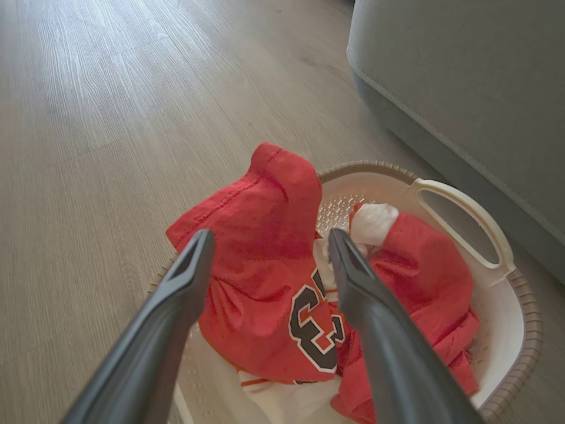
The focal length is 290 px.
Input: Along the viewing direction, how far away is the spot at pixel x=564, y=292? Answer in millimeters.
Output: Approximately 395 millimeters.
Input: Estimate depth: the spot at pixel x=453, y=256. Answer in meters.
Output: 0.274 meters from the camera.
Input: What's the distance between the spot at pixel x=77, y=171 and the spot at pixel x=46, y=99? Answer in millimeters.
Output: Roughly 268 millimeters in a straight line.
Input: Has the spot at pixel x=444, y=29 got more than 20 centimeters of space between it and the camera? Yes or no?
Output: Yes.
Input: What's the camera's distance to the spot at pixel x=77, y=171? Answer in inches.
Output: I'd say 20.2 inches.
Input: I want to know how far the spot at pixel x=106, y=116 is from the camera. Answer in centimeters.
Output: That's 58.7 centimeters.
